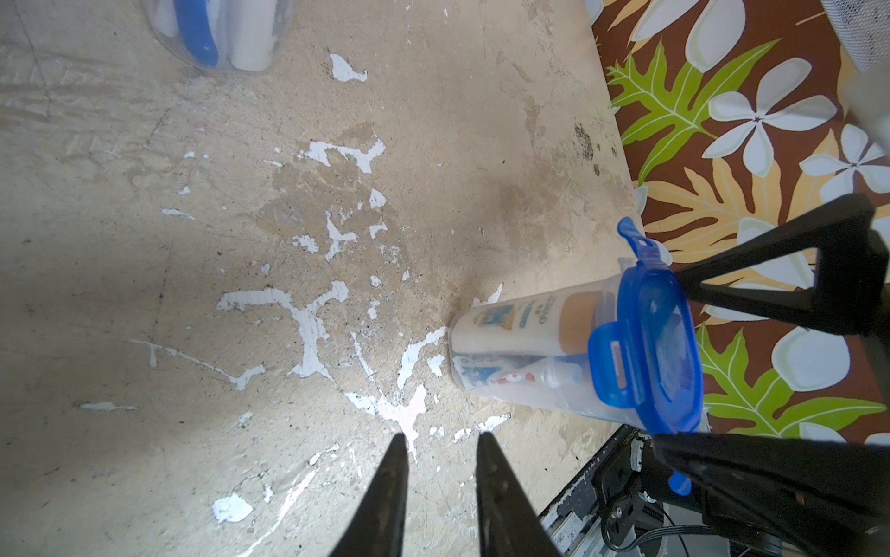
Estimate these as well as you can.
**Does the blue lid appear on the left or right relative to the tool tip?**
Right for the blue lid.

**Along the tool's pointing axis, how far past the tip is the blue lid?**
I'd say 3.9 centimetres.

